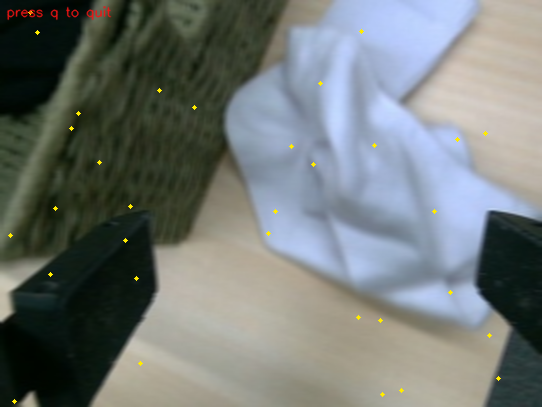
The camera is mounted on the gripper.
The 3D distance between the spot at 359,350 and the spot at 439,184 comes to 9.5cm.
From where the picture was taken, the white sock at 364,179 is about 17.9cm away.
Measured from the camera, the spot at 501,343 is 18.1cm away.
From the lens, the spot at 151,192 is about 16.1cm away.
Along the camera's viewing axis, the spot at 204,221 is 21.5cm out.
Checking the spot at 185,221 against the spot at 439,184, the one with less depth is the spot at 439,184.
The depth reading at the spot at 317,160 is 19.1cm.
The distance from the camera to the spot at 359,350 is 19.3cm.
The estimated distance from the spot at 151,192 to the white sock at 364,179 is 9.9cm.
